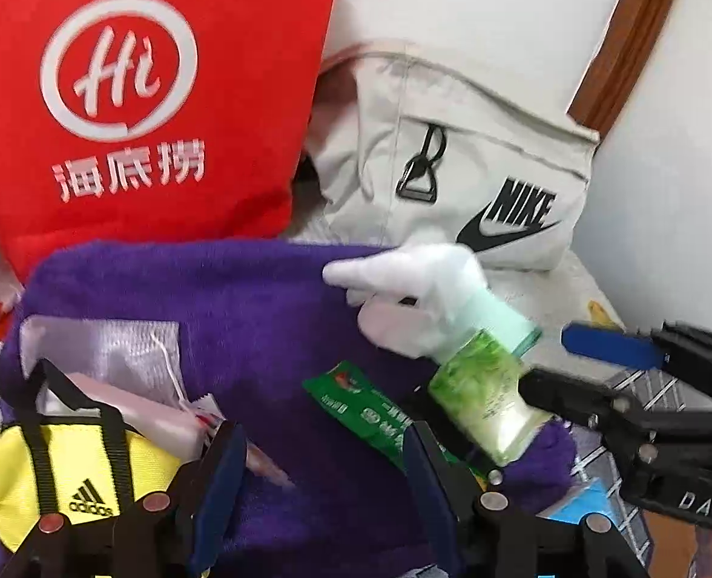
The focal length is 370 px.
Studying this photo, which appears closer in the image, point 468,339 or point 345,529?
point 345,529

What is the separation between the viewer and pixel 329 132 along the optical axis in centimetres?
27.5

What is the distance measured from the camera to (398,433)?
203 millimetres

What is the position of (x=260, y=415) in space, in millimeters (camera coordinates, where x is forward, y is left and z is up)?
(200, 55, -72)

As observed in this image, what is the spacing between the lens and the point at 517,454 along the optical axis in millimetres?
198

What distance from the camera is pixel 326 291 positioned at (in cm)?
27.1

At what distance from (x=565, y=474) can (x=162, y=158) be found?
32.3 centimetres

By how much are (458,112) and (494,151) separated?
4.6 centimetres

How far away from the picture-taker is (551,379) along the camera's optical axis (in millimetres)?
135

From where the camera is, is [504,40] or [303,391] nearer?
[303,391]

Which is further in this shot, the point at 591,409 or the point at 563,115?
the point at 563,115

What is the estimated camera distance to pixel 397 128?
0.265 m

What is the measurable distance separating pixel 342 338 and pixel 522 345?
127 mm

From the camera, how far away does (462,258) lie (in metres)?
0.261

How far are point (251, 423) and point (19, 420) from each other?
12.8cm

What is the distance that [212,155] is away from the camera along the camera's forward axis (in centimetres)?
20.6

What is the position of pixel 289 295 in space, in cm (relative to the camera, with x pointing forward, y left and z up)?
(26.1, 4.7, -0.4)

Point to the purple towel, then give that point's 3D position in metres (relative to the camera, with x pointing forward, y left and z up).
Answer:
[246,327], at (0.236, 0.072, -0.024)

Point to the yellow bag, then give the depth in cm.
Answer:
(80, 481), 10.9 cm
